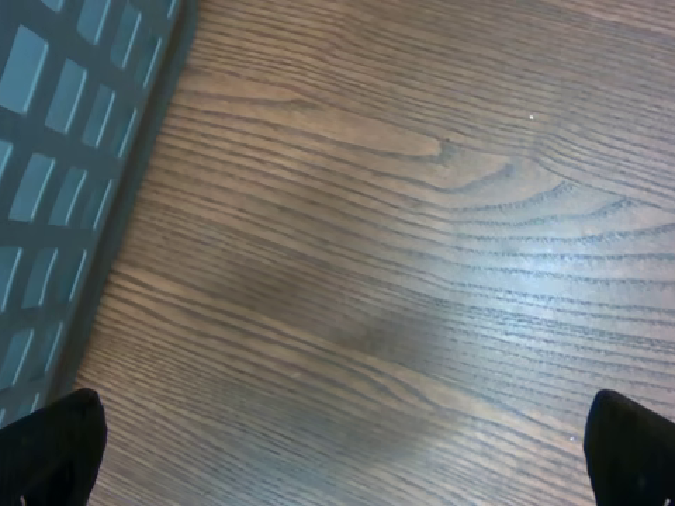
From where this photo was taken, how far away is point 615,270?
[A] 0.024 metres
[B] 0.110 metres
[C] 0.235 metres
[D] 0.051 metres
C

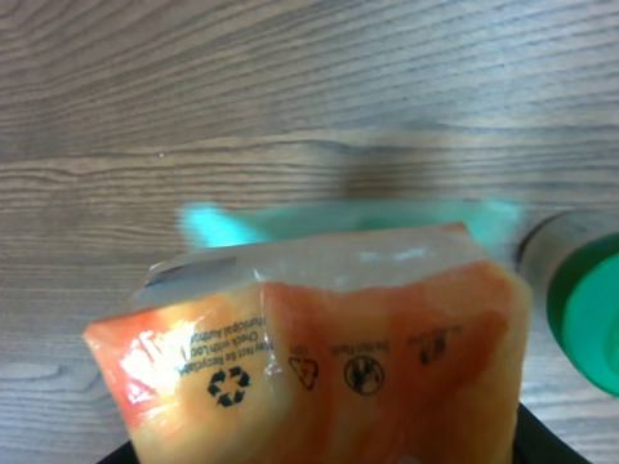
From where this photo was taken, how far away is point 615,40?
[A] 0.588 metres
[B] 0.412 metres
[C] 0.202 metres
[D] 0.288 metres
C

